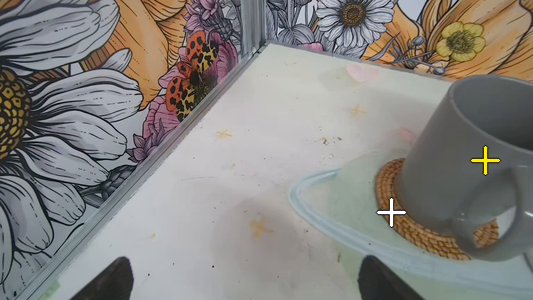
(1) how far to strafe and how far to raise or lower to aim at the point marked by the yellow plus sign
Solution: Right 15.9 cm, then up 0.6 cm.
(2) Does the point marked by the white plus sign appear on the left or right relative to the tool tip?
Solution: Right.
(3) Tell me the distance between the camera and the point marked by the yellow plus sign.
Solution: 15.4 cm.
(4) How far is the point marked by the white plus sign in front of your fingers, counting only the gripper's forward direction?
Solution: 11.9 cm.
